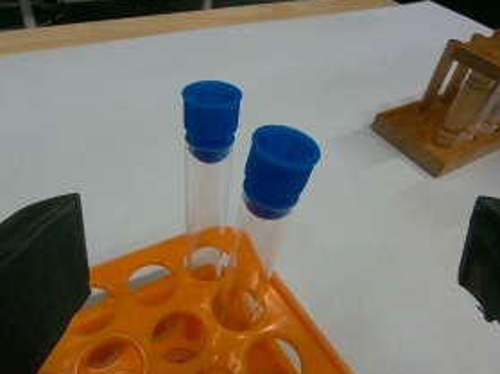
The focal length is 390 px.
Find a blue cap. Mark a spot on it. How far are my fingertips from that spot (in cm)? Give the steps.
Where the fingertips would meet: pixel (269, 221), depth ~ 11.4 cm
Blue cap: pixel (212, 95), depth ~ 10.9 cm
Ahead = object depth - fingertip depth = 10.9 - 11.4 = -0.5 cm
Right of the fingertips ~ -1.6 cm
Down from the fingertips ~ -3.6 cm
Total distance = sqrt(ahead**2 + right**2 + down**2) = sqrt((-0.5)**2 + (-1.6)**2 + (-3.6)**2) = 4.0 cm
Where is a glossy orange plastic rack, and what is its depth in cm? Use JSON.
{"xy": [146, 355], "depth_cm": 12.1}
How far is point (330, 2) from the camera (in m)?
0.590
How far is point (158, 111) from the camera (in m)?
0.302
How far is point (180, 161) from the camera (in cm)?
26.3
